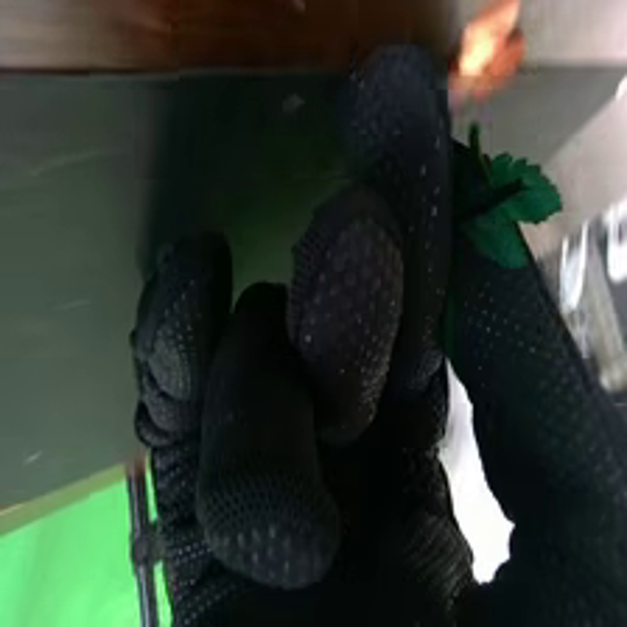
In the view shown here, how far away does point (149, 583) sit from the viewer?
394 mm

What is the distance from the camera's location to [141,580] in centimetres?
38.9

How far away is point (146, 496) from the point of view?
402 millimetres
